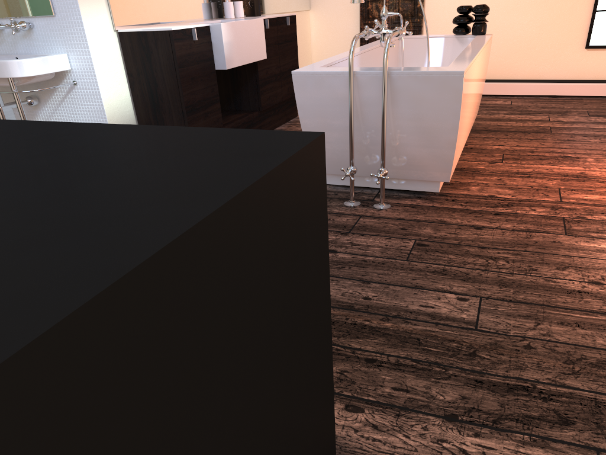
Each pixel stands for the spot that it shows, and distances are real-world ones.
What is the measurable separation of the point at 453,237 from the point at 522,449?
118 cm

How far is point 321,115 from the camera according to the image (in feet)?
8.62

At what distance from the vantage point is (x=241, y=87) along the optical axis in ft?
13.3

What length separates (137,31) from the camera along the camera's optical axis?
299cm

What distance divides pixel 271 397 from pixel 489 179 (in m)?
2.52

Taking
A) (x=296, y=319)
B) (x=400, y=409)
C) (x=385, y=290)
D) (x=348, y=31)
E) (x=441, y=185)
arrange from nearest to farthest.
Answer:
1. (x=296, y=319)
2. (x=400, y=409)
3. (x=385, y=290)
4. (x=441, y=185)
5. (x=348, y=31)

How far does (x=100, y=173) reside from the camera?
2.28 feet

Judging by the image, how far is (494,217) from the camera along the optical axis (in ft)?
8.10

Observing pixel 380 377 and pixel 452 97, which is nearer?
pixel 380 377

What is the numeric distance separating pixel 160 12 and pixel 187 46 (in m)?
0.52

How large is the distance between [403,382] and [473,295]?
1.78ft

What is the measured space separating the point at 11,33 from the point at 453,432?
3.14m

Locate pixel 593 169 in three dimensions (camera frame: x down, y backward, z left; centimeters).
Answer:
(-46, -305, -169)

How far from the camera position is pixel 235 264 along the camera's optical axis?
0.61 meters

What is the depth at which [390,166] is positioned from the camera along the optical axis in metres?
2.72

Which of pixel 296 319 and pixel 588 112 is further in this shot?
pixel 588 112

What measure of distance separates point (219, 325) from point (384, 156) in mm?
2061

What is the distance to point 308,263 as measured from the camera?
0.86m

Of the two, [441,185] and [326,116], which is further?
[441,185]

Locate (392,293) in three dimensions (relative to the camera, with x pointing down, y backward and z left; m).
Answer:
(0.16, -1.89, -0.32)

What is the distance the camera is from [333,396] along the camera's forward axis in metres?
1.15

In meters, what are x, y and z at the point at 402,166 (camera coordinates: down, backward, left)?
(-0.42, -2.69, -0.51)

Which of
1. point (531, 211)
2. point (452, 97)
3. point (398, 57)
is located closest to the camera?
point (452, 97)
